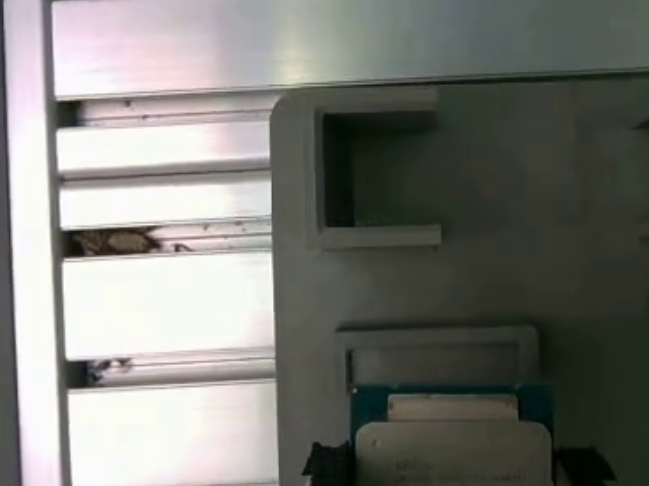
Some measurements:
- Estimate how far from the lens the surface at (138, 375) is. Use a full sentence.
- The camera's distance to the surface at (138, 375) comes out to 22 centimeters.
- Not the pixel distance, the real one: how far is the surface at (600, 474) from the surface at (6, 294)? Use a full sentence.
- The surface at (600, 474) and the surface at (6, 294) are 18 centimeters apart.
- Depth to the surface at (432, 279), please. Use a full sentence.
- The range from the camera to the surface at (432, 279) is 21 centimeters.
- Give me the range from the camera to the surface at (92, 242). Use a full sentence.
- From where the picture was taken, the surface at (92, 242) is about 23 centimeters away.
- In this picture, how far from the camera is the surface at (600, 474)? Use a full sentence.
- The camera's distance to the surface at (600, 474) comes out to 13 centimeters.
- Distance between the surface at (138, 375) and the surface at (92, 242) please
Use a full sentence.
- A string stretched from the surface at (138, 375) to the surface at (92, 242) would measure 4 centimeters.
